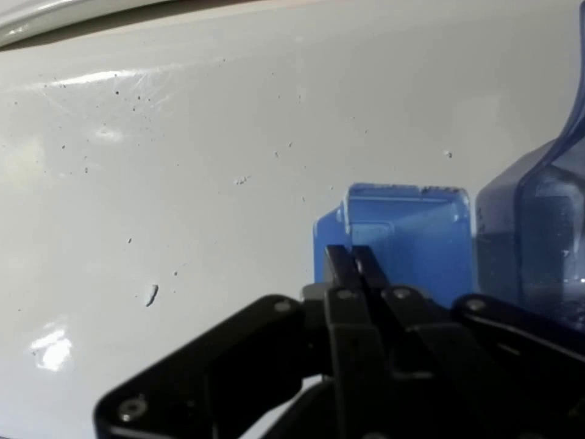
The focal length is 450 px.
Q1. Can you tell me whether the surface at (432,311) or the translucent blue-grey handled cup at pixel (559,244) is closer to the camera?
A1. The surface at (432,311).

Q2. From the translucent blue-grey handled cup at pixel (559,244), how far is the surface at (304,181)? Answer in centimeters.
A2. 12.6 cm.

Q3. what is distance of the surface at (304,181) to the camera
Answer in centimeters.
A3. 24.2 cm.

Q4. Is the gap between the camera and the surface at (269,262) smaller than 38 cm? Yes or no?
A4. Yes.

